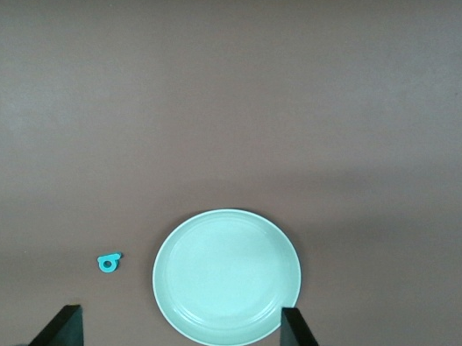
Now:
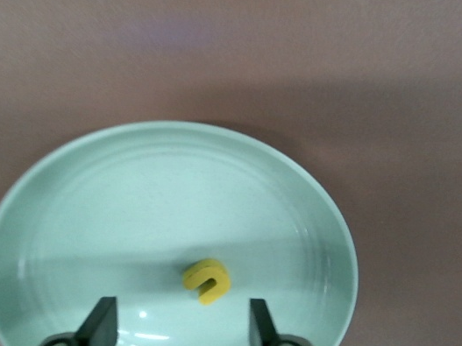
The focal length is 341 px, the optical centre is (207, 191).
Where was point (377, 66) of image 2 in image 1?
[301, 186]
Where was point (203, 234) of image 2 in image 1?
[238, 252]
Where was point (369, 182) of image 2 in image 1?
[304, 230]
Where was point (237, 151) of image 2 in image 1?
[250, 218]
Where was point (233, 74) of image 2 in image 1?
[248, 190]
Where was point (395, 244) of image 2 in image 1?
[320, 257]
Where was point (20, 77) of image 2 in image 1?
[172, 193]
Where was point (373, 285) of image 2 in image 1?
[313, 276]
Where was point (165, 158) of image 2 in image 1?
[223, 221]
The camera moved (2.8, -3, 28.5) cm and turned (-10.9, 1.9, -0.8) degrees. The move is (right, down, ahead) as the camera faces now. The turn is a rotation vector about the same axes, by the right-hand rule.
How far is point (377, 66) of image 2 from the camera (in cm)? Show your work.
In image 1: (301, 186)
Lens distortion: small
Corrected for the turn = (301, 186) rotated by (10.9, -1.9, 0.8) degrees = (291, 122)
Shift in x = 291 − 377 = -86 px
Pixels from centre = 291 − 207 = 84 px
Depth = (focal length × move right − pixels from centre × move ahead) / shift = (341 × 2.8 − 84 × 28.5) / (-86) = (954.8 − 2394) / (-86) = -1439.2 / (-86) = 16.7 cm
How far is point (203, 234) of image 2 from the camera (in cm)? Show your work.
In image 1: (238, 252)
Lens distortion: small
Corrected for the turn = (238, 252) rotated by (10.9, -1.9, 0.8) degrees = (226, 187)
Shift in y = 187 − 234 = -47 px
Pixels from centre = 187 − 191 = -4 px
Depth = (focal length × move down − pixels from centre × move ahead) / shift = (341 × (-3) − (-4) × 28.5) / (-47) = (-1023 − (-114)) / (-47) = -909 / (-47) = 19.3 cm
